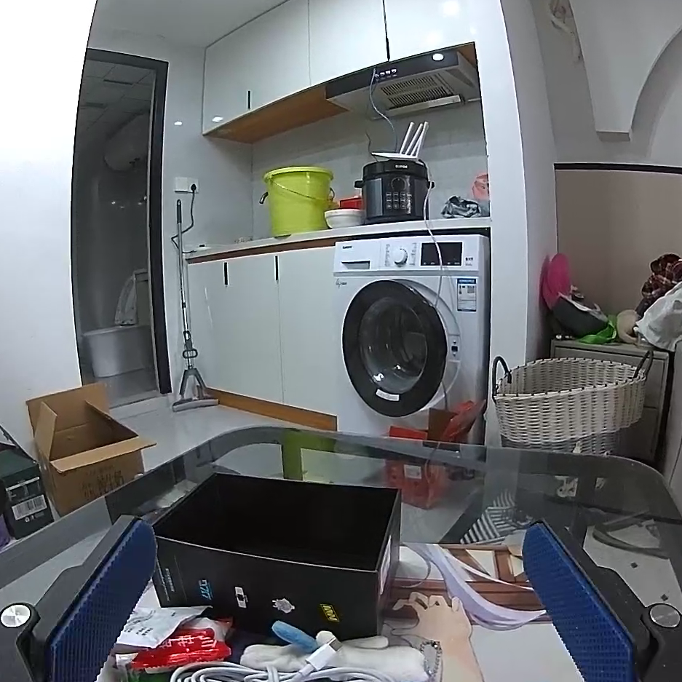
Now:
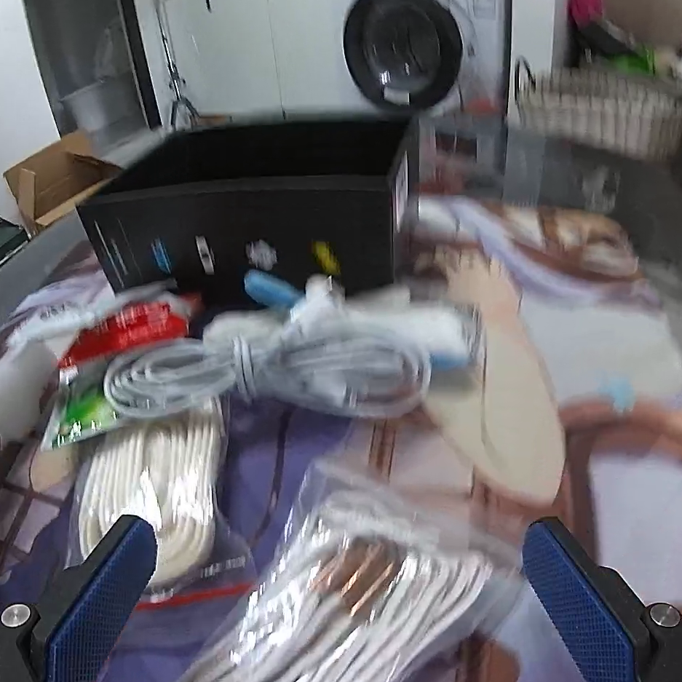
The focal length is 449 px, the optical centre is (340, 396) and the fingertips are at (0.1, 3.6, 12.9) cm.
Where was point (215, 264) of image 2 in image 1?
[247, 604]
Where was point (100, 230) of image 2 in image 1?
[157, 559]
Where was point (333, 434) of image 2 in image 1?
out of view
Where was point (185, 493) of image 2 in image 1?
out of view
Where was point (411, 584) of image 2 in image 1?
out of view
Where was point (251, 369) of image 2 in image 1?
out of view
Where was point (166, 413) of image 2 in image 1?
out of view
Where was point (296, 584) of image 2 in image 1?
out of view
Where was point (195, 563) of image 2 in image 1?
out of view
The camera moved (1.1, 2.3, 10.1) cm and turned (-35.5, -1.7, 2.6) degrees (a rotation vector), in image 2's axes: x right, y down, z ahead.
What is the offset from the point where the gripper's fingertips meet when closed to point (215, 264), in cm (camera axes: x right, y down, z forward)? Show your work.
Same point in image 1: (247, 604)
Lens distortion: large, but it mostly cancels out here
Without the rotation = (247, 604) rotated by (35.5, 1.7, -2.6) degrees = (271, 315)
Disparity in x = 271 - 215 = 56 px
Pixels from centre = 271 - 340 = -69 px
Depth = (focal length × move right - pixels from centre × move ahead) / disparity = (449 × 1.1 - (-69) × 10.1) / 56 = (493.9 - (-696.9)) / 56 = 1190.8 / 56 = 21.3 cm
Right of the camera ≈ -6.3 cm
Down from the camera ≈ -6.7 cm
From the fingertips = (right, down, depth) - fingertips = (-6.3, -6.7, 21.3) - (0.1, 3.6, 12.9) = (-6.4, -10.3, 8.4) cm
If I closed now, would that point be between the fingertips? no
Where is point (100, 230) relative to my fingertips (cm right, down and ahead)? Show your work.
Same point in image 1: (157, 559)
Lens distortion: too large to triangulate
Estimated depth ≈ 21.1 cm
Right of the camera ≈ -13.4 cm
Down from the camera ≈ -9.3 cm
From the fingertips = (right, down, depth) - fingertips = (-13.4, -9.3, 21.1) - (0.1, 3.6, 12.9) = (-13.5, -12.9, 8.2) cm
If I closed now, would that point be between the fingertips? no
